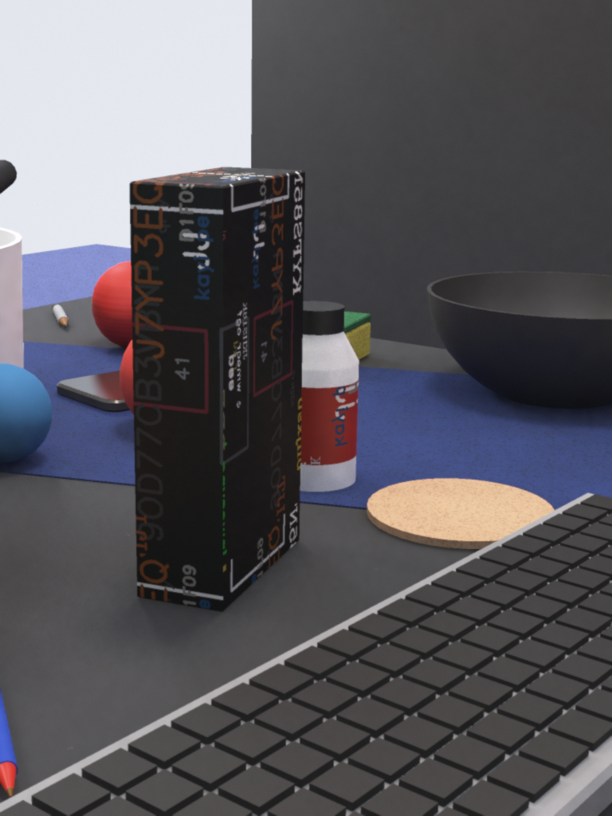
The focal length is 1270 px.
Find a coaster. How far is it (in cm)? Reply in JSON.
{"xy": [454, 511], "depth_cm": 64.6}
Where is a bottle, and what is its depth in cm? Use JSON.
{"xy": [327, 400], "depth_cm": 67.3}
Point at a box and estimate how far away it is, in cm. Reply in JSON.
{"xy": [216, 378], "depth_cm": 50.9}
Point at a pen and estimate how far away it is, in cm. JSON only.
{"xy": [60, 315], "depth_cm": 111.6}
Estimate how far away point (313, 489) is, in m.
0.69
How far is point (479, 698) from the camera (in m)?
0.43
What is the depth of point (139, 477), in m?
0.53
